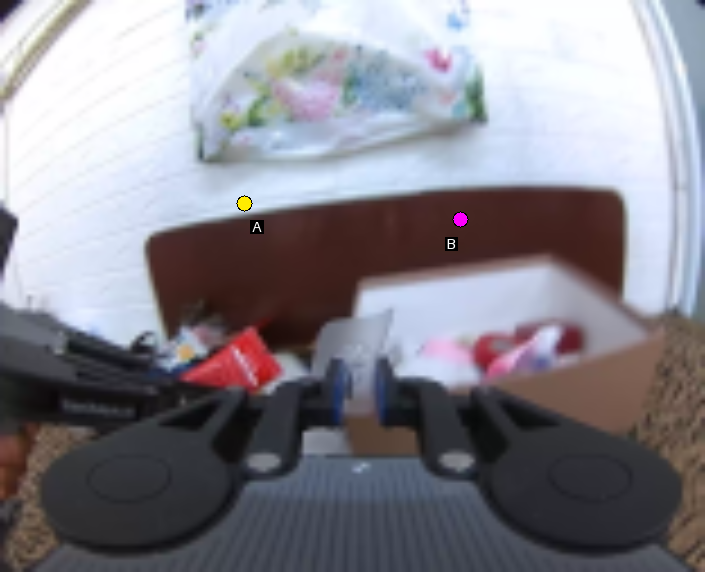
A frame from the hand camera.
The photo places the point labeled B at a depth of four hundred sixty-one millimetres.
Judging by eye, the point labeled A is five hundred six millimetres from the camera.
